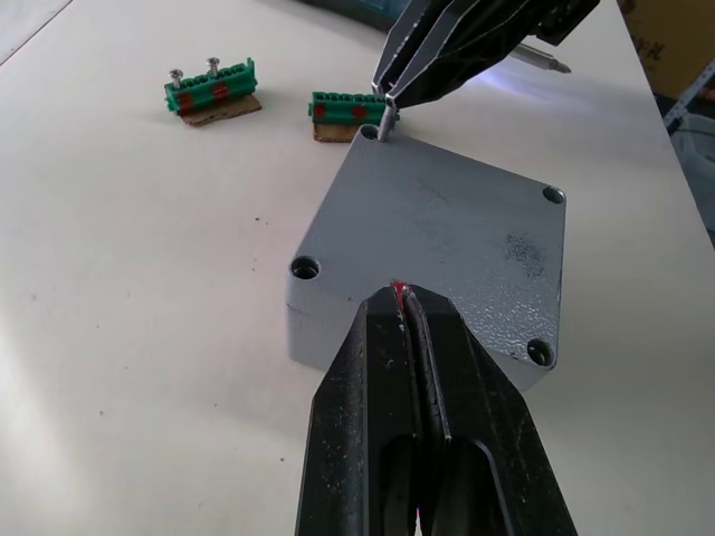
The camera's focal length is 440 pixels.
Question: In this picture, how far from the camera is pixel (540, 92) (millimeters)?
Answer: 289mm from the camera.

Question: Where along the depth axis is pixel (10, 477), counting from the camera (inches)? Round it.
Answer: I'd say 5in.

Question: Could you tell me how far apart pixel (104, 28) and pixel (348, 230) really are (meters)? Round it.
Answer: Roughly 0.23m.

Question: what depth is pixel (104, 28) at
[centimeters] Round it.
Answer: 26cm or so.

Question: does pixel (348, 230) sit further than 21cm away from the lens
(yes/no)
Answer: No.

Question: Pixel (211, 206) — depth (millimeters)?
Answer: I'd say 199mm.

